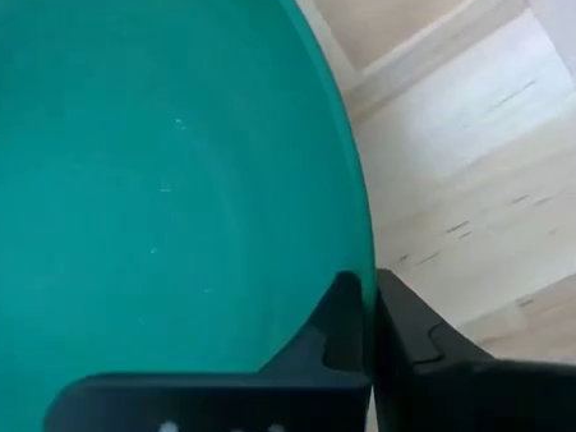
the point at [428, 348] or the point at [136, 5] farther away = point at [136, 5]
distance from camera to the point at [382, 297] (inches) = 3.4
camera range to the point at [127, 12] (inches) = 5.4
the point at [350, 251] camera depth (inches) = 4.4
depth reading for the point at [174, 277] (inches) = 5.9
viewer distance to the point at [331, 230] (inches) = 4.6
